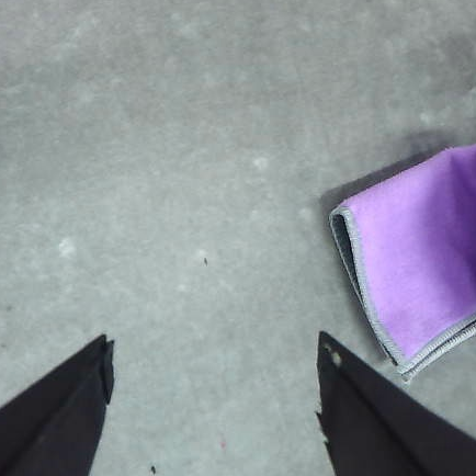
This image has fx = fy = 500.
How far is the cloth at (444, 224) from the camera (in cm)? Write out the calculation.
Physical size ≈ 12.8 cm
Edge pixels: (432, 158), (467, 337)
Apparent size = √((467 − 432)² + (337 − 158)²) = 182 px
Depth = focal length × physical size / apparent size = 500 × 12.8 / 182 = 35.2 cm
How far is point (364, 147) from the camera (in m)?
0.336
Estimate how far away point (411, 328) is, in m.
0.333
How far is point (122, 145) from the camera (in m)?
0.288
